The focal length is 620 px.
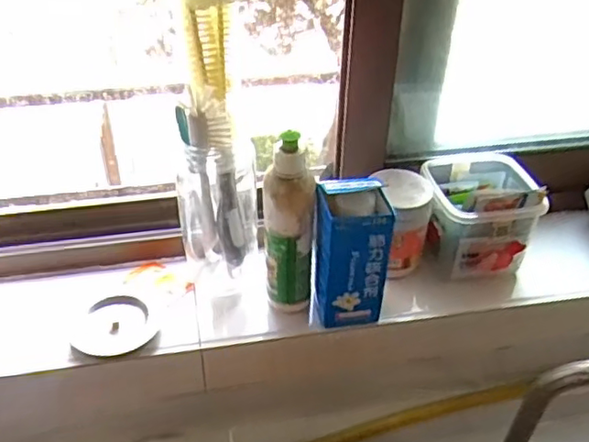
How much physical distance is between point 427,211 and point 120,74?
318 mm

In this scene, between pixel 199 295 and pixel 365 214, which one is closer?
pixel 365 214

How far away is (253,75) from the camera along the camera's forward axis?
611mm

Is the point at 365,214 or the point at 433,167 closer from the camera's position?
the point at 365,214

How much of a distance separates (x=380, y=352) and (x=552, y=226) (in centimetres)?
26.4

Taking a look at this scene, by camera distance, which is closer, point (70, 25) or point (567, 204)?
point (70, 25)

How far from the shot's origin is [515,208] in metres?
0.58

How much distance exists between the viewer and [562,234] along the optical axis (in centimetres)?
70.9

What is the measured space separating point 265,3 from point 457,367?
41.4 cm

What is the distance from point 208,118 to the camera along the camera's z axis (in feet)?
1.60

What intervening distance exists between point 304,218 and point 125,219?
9.90 inches

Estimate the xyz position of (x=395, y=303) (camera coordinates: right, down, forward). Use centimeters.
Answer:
(11.1, 9.1, 68.1)

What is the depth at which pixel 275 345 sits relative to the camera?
0.60 m

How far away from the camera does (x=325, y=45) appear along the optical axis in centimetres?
60.5

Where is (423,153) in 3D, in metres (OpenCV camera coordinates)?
(0.136, -0.071, 0.650)

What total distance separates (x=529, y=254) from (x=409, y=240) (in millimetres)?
221

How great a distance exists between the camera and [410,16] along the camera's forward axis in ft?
1.87

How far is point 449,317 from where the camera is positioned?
63.1cm

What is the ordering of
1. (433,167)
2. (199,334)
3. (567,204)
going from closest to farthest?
(199,334)
(433,167)
(567,204)

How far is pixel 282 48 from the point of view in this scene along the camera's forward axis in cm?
60.1

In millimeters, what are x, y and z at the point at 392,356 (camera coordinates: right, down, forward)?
(101, 139, 634)

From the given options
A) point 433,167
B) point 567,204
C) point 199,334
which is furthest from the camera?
point 567,204

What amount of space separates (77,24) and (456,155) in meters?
0.39
